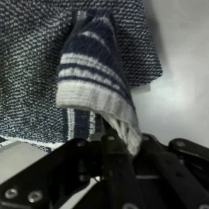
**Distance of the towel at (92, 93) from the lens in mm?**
125

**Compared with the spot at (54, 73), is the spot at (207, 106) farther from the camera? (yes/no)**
yes

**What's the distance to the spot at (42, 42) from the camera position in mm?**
149

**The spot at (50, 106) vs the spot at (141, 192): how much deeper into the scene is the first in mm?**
94

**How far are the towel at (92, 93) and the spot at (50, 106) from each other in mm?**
61

